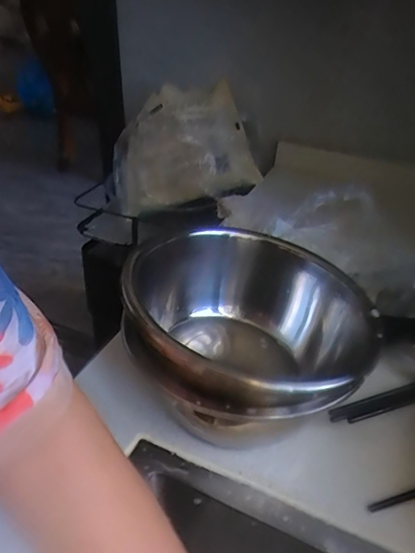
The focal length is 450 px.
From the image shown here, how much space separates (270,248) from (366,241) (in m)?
0.23

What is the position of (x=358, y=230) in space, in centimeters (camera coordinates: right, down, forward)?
(20.0, -6.1, 60.3)

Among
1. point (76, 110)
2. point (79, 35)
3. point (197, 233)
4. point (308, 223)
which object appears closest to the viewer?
point (197, 233)

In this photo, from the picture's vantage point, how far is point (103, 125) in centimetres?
173.1

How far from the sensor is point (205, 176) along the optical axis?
74.3 cm

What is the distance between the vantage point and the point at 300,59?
763 mm

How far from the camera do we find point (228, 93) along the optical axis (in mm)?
800

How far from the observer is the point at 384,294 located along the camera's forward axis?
1.672 feet

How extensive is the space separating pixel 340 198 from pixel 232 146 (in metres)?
0.25

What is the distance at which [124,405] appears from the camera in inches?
15.21

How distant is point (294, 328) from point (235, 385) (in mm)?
139

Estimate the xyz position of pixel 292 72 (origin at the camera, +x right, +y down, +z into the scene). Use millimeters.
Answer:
(151, -361, 801)

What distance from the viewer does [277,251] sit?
42.8 cm

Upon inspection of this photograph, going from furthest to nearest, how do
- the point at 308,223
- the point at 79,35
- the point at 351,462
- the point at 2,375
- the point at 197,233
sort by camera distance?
the point at 79,35
the point at 308,223
the point at 197,233
the point at 351,462
the point at 2,375

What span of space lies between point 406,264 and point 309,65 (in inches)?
15.56

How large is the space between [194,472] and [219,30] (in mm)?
806

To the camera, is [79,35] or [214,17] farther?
[79,35]

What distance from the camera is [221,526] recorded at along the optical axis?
35.7 centimetres

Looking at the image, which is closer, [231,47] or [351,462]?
[351,462]

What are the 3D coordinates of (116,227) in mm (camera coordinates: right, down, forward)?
(-158, -85, 788)

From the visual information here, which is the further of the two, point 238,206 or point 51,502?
point 238,206

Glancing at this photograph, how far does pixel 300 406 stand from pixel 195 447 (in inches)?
4.56

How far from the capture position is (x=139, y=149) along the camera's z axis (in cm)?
81.9
